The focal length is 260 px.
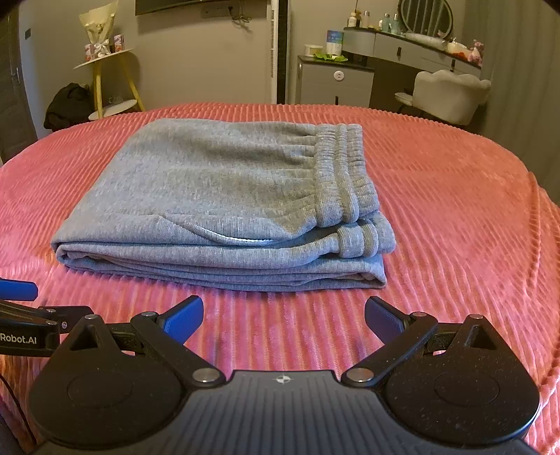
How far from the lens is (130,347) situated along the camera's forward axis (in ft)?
0.257

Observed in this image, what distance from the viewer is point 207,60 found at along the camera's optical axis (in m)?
1.492

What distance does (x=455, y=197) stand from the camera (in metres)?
0.336

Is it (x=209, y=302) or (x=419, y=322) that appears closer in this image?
(x=419, y=322)

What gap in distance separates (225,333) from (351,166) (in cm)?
18.2

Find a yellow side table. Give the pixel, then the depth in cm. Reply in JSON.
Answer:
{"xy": [105, 84], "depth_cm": 146.6}

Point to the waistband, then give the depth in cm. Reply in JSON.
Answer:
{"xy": [342, 181], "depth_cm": 21.1}

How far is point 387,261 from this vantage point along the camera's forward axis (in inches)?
9.70

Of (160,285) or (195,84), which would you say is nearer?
(160,285)

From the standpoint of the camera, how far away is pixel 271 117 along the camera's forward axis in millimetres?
510

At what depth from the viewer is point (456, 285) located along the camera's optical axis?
0.224 metres

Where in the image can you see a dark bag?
(66, 104)

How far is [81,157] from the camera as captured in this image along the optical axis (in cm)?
41.0

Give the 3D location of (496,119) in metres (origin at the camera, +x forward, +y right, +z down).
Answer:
(1.050, 1.244, -0.725)

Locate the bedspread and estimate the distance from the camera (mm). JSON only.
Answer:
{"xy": [455, 217], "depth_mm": 301}

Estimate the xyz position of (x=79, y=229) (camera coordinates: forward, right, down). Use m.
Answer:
(0.184, -0.187, -0.012)

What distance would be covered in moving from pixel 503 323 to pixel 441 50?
1643mm

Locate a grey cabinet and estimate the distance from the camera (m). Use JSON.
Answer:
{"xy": [335, 84], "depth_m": 1.249}

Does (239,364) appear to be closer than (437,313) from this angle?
Yes

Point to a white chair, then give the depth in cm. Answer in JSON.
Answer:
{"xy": [452, 94], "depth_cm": 101.1}

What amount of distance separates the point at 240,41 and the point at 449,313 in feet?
6.391

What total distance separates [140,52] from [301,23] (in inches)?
47.09

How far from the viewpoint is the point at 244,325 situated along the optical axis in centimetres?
19.8
